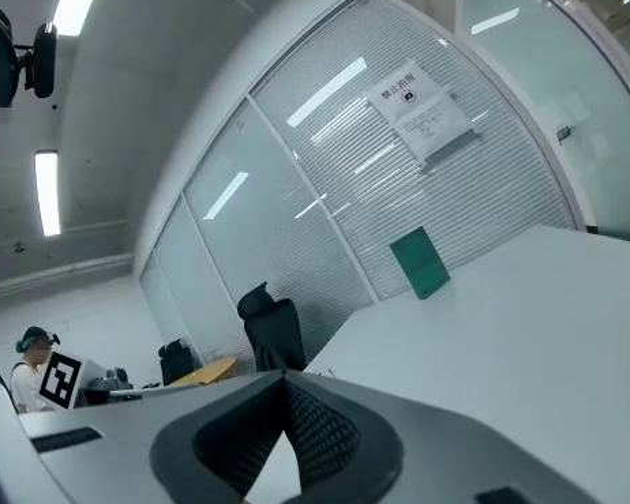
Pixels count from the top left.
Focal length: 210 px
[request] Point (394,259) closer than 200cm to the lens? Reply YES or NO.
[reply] YES.
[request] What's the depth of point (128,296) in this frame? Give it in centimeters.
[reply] 263.0cm.
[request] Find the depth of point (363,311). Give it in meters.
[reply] 1.087m.
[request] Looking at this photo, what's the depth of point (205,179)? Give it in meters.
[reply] 1.632m.
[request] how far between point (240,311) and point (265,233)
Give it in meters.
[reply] 0.572m.
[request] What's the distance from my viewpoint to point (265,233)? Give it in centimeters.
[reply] 141.4cm.
